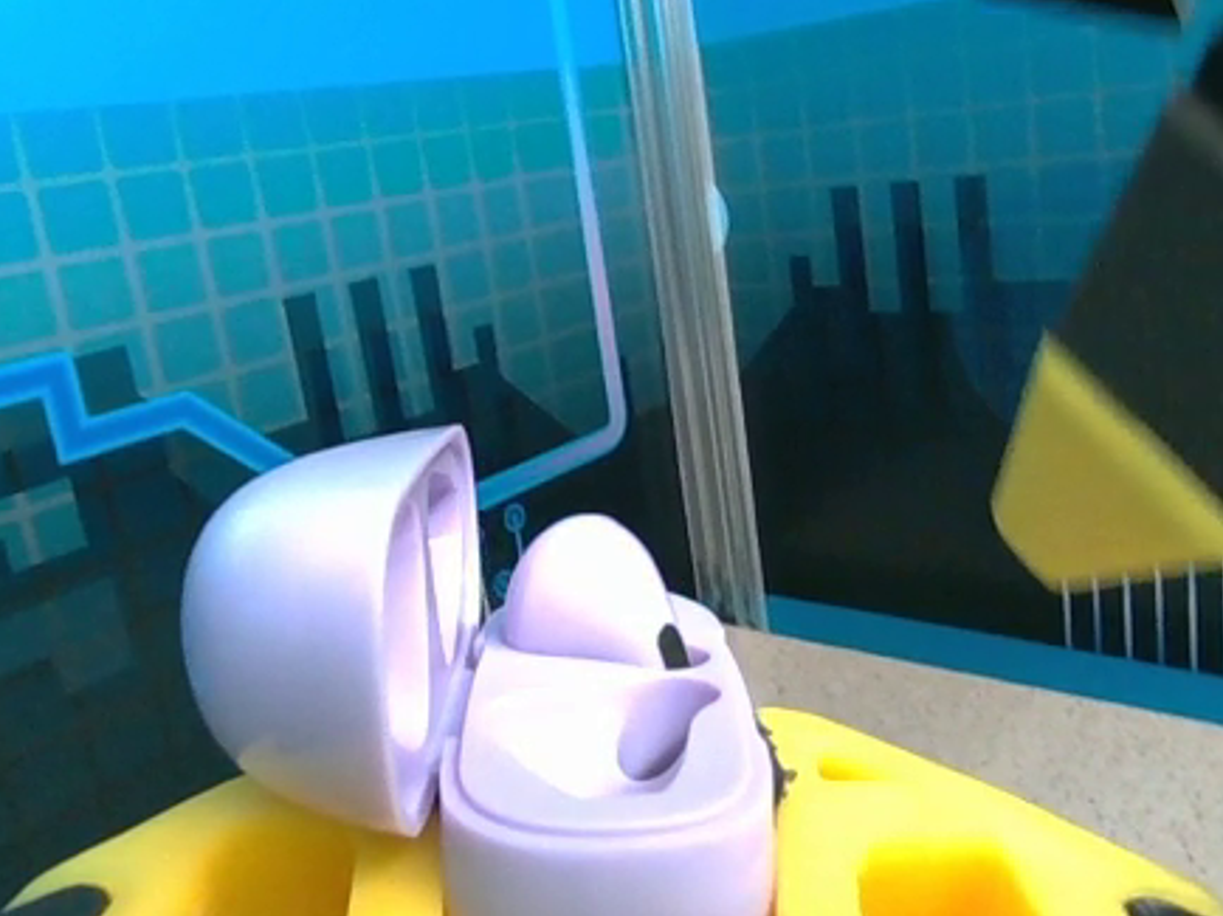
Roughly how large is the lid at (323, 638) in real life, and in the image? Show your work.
Real size ≈ 2.4 cm
Edge pixels: (288, 795), (369, 440)
Size in pixels = √((369 - 288)² + (795 - 440)²) = 364 px
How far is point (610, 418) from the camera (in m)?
0.77
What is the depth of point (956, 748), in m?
0.60
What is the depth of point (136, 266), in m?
0.52
